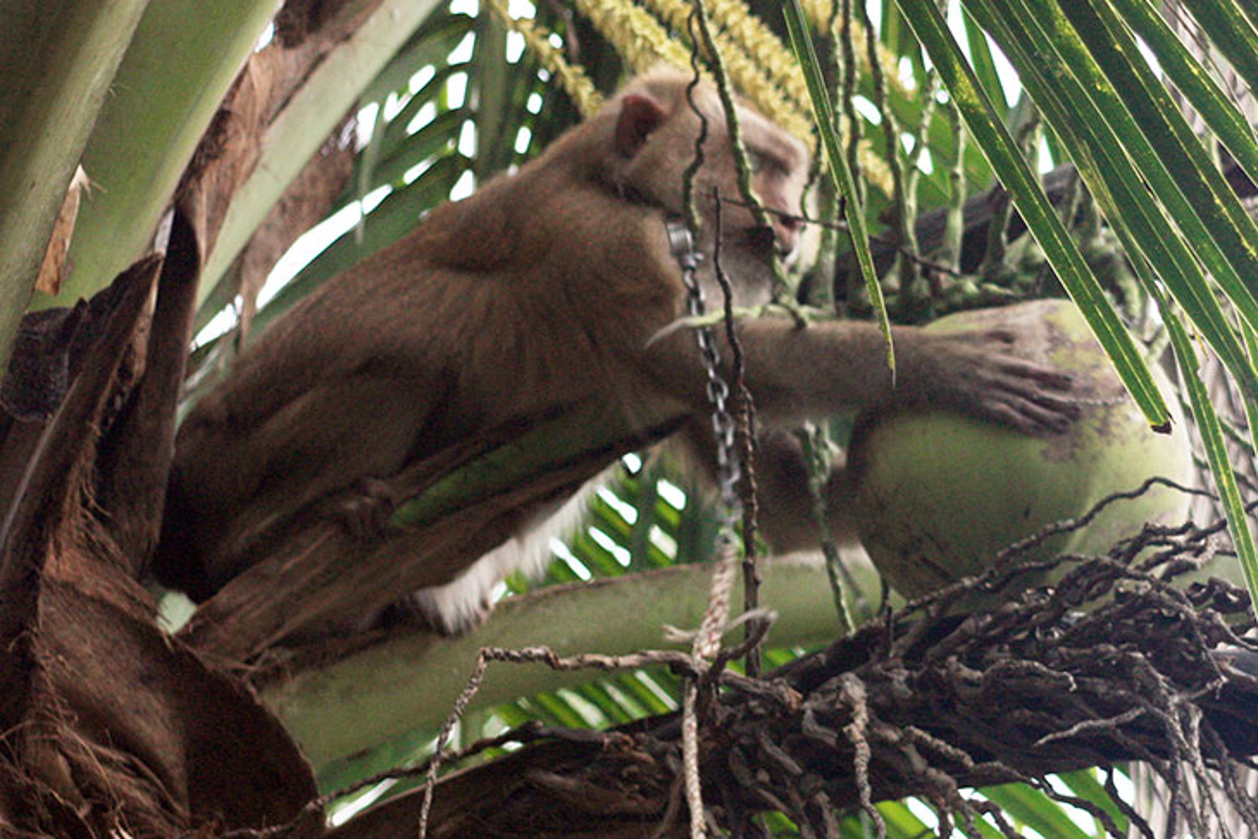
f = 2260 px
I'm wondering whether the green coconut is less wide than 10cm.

no

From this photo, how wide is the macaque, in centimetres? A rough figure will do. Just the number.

25

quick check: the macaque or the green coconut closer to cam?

green coconut

